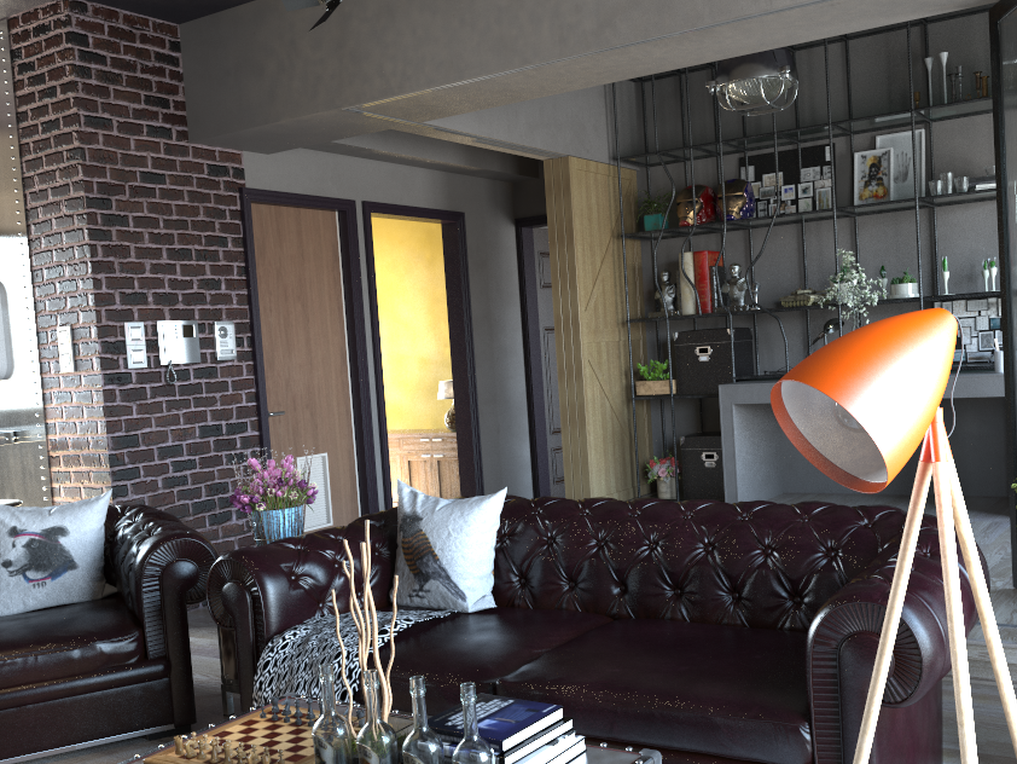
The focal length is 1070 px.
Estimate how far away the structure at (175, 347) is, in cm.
629.8
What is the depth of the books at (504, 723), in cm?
249.8
